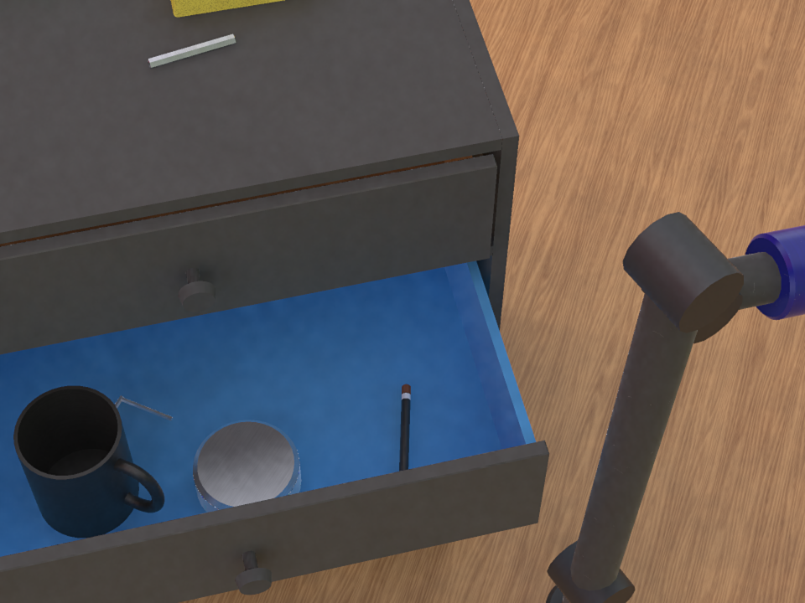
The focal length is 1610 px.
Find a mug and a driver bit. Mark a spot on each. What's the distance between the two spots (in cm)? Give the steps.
Mug: at (73, 447), depth ≈ 131.6 cm
Driver bit: at (191, 51), depth ≈ 121.2 cm
Offset across the image ≈ 32.6 cm
Depth offset = 131.6 - 121.2 = 10.4 cm
Total distance = sqrt(offset across the image^2 + depth offset^2) = sqrt(32.6^2 + 10.4^2) = 34.2 cm
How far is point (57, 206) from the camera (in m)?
1.137
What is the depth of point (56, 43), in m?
1.224
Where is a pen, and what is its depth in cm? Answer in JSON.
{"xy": [405, 427], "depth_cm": 133.2}
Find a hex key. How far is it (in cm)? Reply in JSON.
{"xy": [142, 407], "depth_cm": 134.6}
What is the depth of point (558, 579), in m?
1.455
